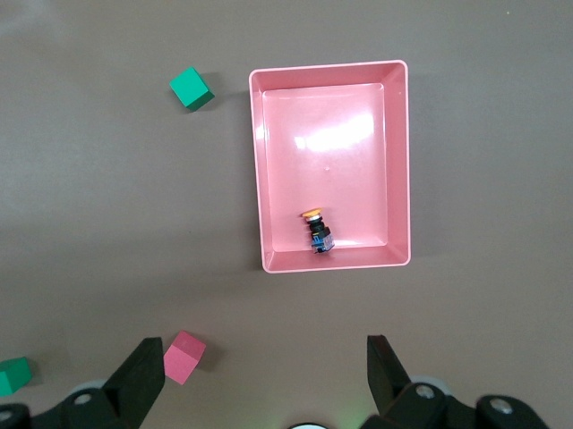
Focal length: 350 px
i need the depth for the tray @ x=331, y=67
(Unit: inches) Return JSON.
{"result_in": 20.8}
Give the depth of the spot at pixel x=65, y=139 relative to the camera. (Unit: inches) Return JSON.
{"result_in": 25.4}
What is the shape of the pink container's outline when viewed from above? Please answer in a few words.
Rectangular with rounded corners
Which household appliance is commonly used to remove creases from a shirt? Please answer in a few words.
A clothes iron
Give the depth of the spot at pixel x=553, y=401 relative to the camera. (Unit: inches) Return JSON.
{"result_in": 27.4}
If you measured straight from the tray @ x=331, y=67 to the spot at pixel x=447, y=180 with a ruler, what would you get, in inches? Return JSON.
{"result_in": 11.8}
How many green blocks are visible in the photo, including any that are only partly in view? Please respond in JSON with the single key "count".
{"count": 2}
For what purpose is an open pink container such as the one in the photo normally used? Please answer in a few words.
Holding or storing small items
